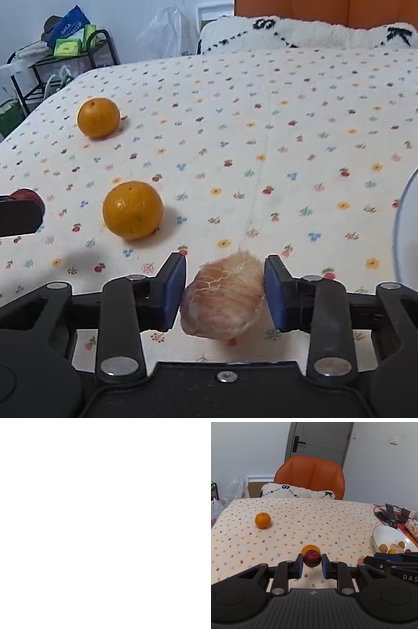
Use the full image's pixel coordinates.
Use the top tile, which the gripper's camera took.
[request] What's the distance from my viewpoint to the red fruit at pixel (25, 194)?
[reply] 181 mm.
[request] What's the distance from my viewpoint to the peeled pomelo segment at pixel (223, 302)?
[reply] 126 mm.
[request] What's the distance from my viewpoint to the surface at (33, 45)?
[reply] 1660 mm.
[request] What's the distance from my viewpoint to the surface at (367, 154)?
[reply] 251 mm.
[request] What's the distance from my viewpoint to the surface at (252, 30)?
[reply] 660 mm.
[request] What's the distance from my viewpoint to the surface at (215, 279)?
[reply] 131 mm.
